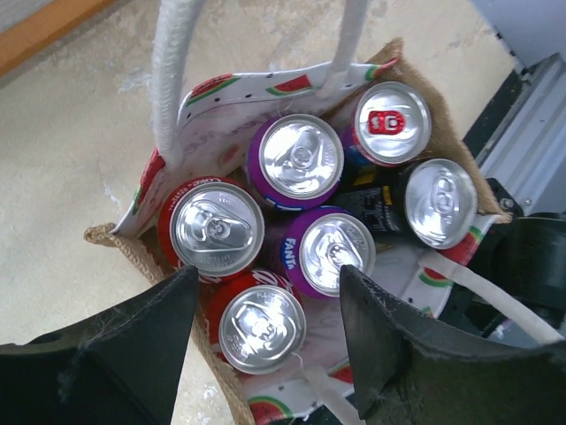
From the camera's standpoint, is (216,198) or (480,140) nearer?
(216,198)

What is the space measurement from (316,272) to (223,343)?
7.0cm

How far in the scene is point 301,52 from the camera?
1.123ft

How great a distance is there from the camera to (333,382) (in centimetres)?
19.3

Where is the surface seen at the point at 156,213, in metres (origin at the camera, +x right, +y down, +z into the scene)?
(-0.077, -0.001, 0.201)

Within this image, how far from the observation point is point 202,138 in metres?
0.212

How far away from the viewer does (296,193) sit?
21.6 cm

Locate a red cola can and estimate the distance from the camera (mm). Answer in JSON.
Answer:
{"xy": [261, 328], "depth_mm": 203}

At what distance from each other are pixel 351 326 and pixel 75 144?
10.67 inches

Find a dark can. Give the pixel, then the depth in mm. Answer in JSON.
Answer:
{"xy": [439, 203], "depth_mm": 208}

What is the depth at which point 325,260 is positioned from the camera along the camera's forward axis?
219 mm

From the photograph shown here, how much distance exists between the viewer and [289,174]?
0.215 meters

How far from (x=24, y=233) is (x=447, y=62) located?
458 mm

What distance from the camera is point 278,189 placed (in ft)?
0.701

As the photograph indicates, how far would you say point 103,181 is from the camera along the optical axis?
286 mm

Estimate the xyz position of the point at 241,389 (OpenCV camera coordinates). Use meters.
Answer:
(-0.026, 0.097, 0.192)

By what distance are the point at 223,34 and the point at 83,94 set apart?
134 millimetres

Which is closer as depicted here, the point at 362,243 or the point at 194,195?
the point at 194,195
